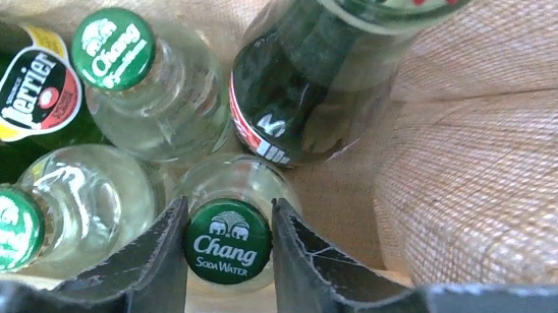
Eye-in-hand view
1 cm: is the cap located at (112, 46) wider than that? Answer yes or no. Yes
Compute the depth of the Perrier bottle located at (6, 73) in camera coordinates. Approximately 15.4 cm
